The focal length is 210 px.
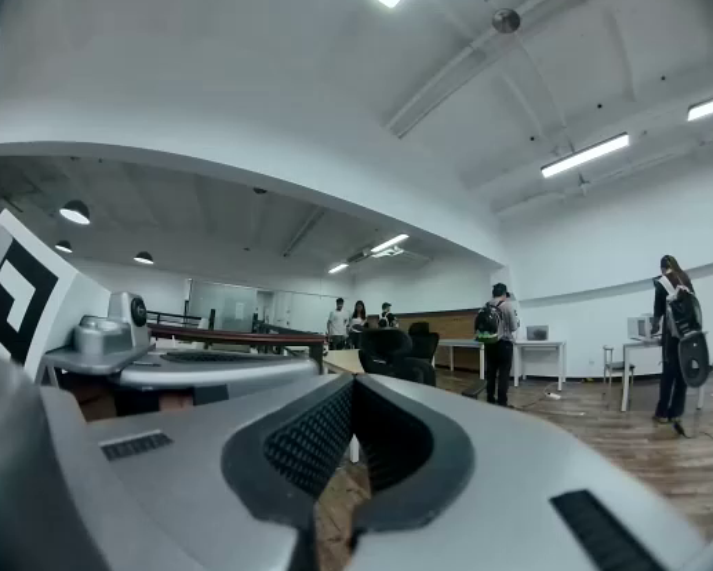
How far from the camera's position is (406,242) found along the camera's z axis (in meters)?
4.202

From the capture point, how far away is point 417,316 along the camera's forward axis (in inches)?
184.11

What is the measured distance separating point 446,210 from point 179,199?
448.8cm

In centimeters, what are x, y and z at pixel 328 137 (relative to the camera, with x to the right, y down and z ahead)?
(-25.8, -136.1, 165.7)

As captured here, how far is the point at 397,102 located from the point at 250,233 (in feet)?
13.154

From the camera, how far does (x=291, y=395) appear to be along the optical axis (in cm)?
8.2

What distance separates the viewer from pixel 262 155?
1364 millimetres

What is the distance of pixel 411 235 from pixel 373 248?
6.547 feet

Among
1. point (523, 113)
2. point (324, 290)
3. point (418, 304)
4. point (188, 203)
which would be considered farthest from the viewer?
point (324, 290)

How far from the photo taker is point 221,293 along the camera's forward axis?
5.100 metres

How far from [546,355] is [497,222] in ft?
7.637

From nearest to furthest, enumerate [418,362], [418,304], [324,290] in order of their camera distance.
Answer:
1. [418,362]
2. [418,304]
3. [324,290]

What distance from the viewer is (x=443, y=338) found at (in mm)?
4095

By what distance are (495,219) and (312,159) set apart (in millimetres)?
3157

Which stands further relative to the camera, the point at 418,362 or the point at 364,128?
the point at 364,128

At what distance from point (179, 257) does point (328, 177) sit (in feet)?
15.535

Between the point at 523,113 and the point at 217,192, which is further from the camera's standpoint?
the point at 217,192

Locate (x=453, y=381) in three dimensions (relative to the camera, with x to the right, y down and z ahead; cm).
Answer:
(167.6, 168.7, 328.8)

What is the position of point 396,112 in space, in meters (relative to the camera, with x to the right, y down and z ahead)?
(0.433, -1.884, 1.842)

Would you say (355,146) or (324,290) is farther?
(324,290)

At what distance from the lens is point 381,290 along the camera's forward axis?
5.540m

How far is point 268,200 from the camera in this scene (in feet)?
10.888

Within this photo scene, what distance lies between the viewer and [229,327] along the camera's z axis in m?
5.167
